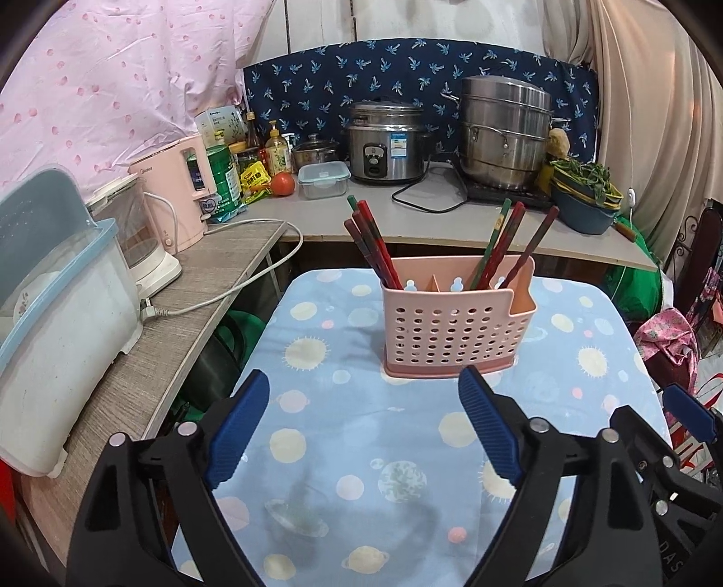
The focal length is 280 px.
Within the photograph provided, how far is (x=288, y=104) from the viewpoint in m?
0.893

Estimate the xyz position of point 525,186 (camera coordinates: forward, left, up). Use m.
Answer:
(0.646, -0.463, 0.301)

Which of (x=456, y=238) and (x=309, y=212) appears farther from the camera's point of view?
(x=309, y=212)

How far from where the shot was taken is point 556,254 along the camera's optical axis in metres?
0.512

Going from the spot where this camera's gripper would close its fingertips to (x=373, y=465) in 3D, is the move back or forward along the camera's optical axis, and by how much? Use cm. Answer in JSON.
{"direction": "forward", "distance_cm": 12.8}

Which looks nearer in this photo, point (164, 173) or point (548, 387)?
point (548, 387)

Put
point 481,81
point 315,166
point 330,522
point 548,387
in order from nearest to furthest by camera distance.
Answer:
1. point 330,522
2. point 548,387
3. point 481,81
4. point 315,166

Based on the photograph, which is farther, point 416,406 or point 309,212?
point 309,212

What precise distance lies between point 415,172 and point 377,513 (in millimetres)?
837

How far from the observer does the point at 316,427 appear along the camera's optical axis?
0.299 meters

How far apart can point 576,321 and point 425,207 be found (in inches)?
17.60

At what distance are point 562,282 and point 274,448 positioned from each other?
57.9 cm

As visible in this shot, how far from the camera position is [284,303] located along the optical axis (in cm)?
47.9

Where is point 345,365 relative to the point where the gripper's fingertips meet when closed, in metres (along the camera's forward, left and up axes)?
(0.238, 0.022, -0.064)

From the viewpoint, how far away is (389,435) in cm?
28.6

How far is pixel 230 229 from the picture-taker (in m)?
0.588

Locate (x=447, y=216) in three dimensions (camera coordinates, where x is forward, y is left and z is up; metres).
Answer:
(0.622, -0.203, 0.181)

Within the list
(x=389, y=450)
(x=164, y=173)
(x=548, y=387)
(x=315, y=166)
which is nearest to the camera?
(x=389, y=450)

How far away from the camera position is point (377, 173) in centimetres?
75.2

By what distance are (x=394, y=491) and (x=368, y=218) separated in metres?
0.270

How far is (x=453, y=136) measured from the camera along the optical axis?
0.910 m

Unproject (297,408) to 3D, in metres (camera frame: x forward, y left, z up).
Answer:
(0.320, 0.080, -0.144)

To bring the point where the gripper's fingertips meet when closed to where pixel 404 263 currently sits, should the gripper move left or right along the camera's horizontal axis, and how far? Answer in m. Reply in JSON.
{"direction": "right", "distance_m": 0.048}

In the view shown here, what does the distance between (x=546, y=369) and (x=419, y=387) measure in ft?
0.621

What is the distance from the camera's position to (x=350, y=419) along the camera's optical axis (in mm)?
306

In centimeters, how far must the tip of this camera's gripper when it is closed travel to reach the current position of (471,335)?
20.2

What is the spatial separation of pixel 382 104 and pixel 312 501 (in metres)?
0.877
